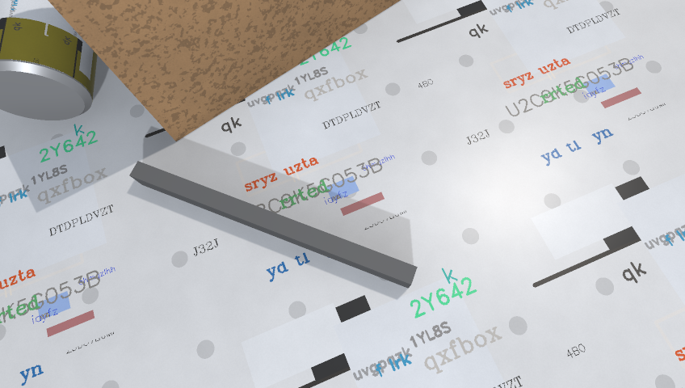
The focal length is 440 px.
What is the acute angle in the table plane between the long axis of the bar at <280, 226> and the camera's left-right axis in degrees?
22

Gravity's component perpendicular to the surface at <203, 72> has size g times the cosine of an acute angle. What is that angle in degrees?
90

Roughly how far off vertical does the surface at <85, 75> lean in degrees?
1

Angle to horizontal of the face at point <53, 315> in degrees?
0

